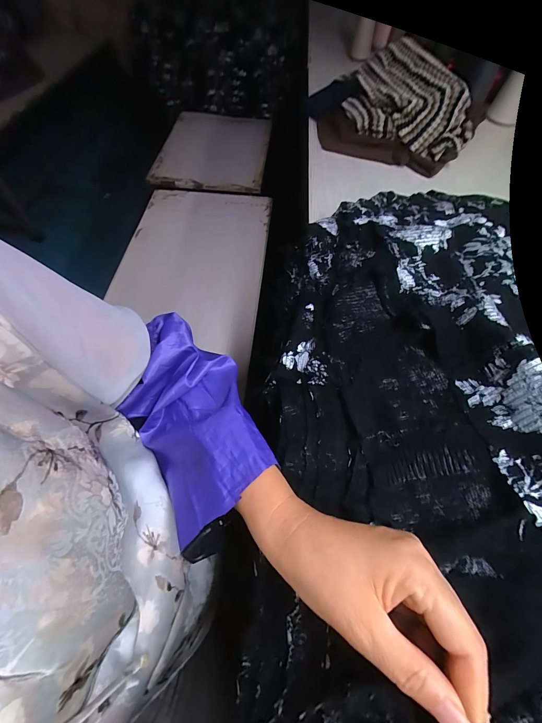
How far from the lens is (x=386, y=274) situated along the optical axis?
1.025ft

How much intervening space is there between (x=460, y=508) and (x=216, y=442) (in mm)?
177

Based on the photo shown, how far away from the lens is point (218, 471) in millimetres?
220

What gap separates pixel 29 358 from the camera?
0.156m

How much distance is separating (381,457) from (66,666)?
220mm

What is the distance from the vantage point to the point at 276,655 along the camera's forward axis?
0.206 metres

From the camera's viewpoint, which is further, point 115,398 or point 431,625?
point 115,398

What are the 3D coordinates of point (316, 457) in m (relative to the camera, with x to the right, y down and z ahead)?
(0.039, 0.083, 0.264)

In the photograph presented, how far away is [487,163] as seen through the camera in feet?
2.131

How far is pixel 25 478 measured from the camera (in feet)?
0.465

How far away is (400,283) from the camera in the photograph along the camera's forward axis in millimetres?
303

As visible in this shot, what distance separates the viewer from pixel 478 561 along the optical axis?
195 mm

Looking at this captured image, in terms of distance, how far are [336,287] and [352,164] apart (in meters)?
0.390

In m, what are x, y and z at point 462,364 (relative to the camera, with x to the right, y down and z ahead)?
(0.153, 0.003, 0.242)

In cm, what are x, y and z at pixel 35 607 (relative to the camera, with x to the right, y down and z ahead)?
(-10.3, 10.7, 13.2)

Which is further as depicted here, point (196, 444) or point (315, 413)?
point (315, 413)

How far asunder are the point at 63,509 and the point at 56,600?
38 mm

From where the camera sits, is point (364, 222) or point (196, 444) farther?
point (364, 222)

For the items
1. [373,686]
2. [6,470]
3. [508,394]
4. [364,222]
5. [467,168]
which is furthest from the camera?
[467,168]

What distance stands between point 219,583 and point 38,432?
332 mm

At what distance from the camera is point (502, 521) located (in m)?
0.186

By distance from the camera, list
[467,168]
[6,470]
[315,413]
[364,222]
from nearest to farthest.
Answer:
[6,470], [315,413], [364,222], [467,168]

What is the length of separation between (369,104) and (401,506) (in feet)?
2.286
